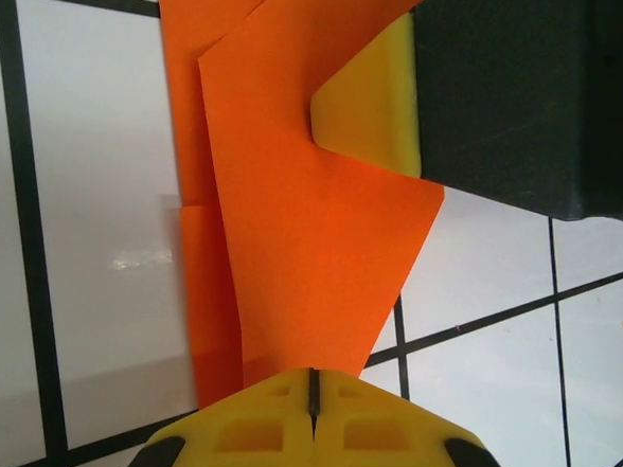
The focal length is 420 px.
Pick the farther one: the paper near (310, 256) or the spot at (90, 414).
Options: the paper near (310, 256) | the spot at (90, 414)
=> the paper near (310, 256)
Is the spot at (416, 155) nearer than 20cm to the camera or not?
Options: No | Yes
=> Yes
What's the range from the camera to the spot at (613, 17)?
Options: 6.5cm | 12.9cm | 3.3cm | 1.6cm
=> 6.5cm
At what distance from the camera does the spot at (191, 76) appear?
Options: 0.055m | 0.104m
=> 0.104m
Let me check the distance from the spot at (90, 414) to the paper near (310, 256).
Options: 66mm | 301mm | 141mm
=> 66mm
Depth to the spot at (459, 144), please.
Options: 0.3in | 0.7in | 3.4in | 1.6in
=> 3.4in
